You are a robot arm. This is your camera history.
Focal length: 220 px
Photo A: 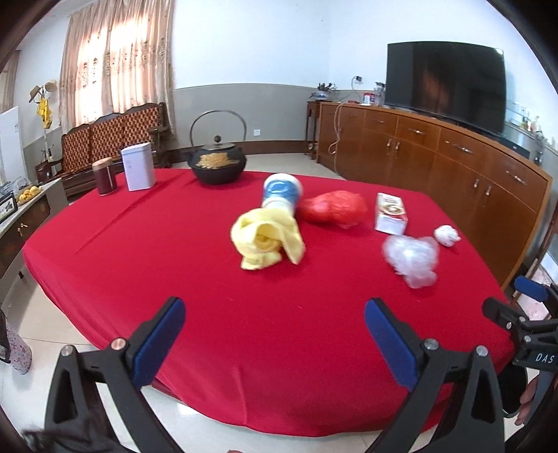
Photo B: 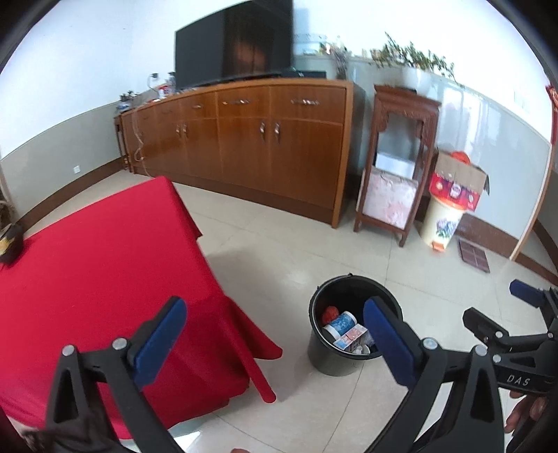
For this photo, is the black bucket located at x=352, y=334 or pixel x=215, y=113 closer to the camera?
The black bucket located at x=352, y=334.

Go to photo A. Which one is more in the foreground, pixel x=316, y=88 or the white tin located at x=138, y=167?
The white tin located at x=138, y=167.

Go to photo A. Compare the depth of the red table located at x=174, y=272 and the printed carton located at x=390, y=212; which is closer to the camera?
The red table.

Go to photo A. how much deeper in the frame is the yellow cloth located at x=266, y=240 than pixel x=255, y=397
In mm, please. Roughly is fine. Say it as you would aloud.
One hundred ten millimetres.

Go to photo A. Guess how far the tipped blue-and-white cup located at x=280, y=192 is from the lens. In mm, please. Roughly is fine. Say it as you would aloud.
Three hundred forty-eight millimetres.

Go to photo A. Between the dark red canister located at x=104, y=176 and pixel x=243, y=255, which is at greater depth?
The dark red canister located at x=104, y=176.

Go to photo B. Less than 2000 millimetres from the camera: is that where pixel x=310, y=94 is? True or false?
True.

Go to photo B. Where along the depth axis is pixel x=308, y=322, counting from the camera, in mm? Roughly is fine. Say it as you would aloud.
Six hundred ninety-four millimetres.

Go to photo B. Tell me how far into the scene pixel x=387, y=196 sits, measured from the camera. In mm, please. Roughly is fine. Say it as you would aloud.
Nine hundred thirty-nine millimetres.

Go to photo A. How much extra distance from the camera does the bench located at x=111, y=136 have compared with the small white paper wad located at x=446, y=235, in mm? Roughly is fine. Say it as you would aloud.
One thousand four hundred thirty-one millimetres.

